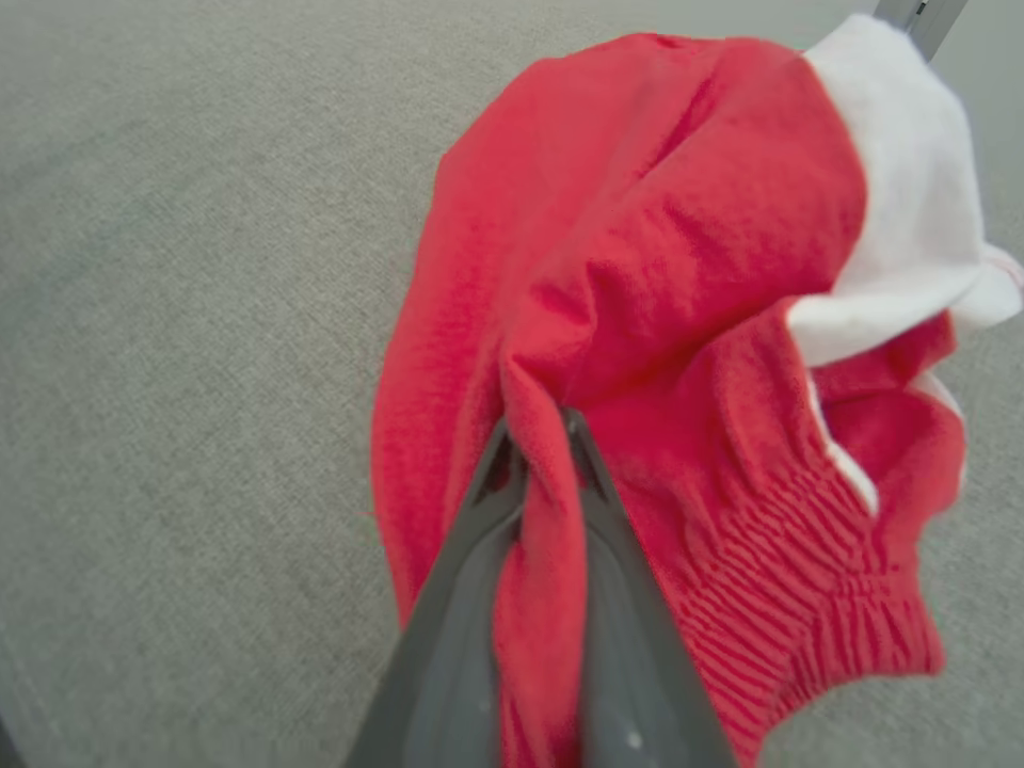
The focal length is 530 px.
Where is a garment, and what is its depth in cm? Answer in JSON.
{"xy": [707, 259], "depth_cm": 9.3}
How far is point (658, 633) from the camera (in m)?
0.060
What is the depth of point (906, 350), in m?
0.105
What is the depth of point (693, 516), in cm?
8.5
